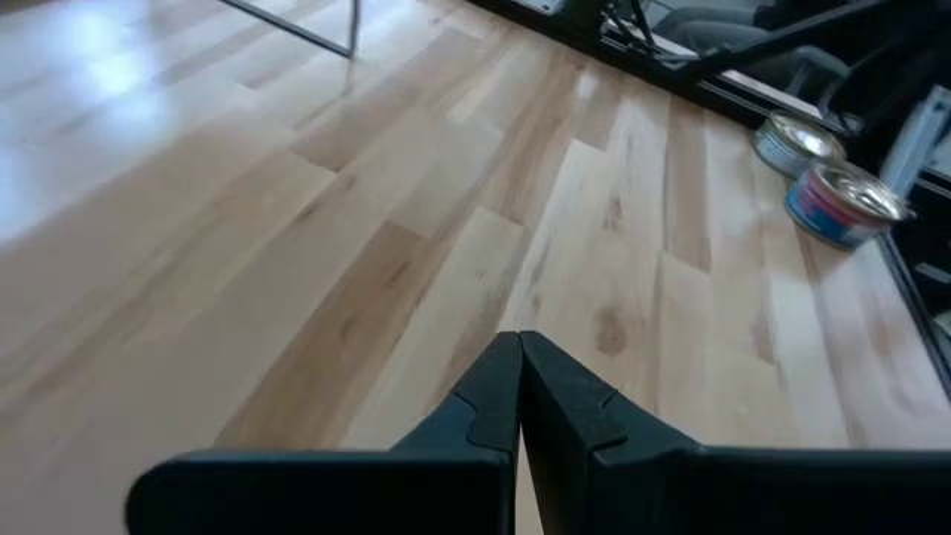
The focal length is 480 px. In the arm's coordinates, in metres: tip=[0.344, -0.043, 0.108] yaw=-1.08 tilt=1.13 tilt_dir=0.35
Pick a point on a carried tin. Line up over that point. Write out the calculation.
Carried tin: pixel (843, 205)
Spot straight below the gripper: (418, 518)
Gap right in the image ≈ 0.343 m
Gap up in the image ≈ 0.264 m
Image right, in the arm's axes = (cos(yaw), sin(yaw)) = (cos(-1.08), sin(-1.08)) = (0.471, -0.882)
Image up, in the arm's axes = (-sin(yaw), cos(yaw)) = (0.882, 0.471)
Move = gap right × image right + gap up × image up = 0.343 × (0.471, -0.882) + 0.264 × (0.882, 0.471) = (0.394, -0.178) m
Goal = tip + move = (0.344, -0.043) + (0.394, -0.178) = (0.738, -0.221) m
Length of the move = √(0.394² + (-0.178)²) = 0.432 m
Lined up before moving (within 0.02 m)? 0.432 ≥ 0.02, so no
